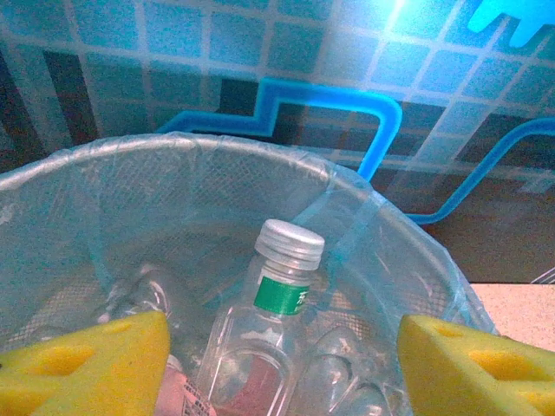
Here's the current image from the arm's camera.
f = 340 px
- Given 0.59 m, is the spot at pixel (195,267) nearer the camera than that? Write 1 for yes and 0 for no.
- 1
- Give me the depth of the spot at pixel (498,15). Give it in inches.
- About 8.3 in.
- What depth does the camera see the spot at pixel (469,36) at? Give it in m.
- 0.220 m or so.
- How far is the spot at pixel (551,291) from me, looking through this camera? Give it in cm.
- Roughly 54.7 cm from the viewpoint.
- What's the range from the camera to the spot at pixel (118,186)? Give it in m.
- Looks like 0.192 m.
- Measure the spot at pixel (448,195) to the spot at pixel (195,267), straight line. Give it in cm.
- Estimated: 26.6 cm.
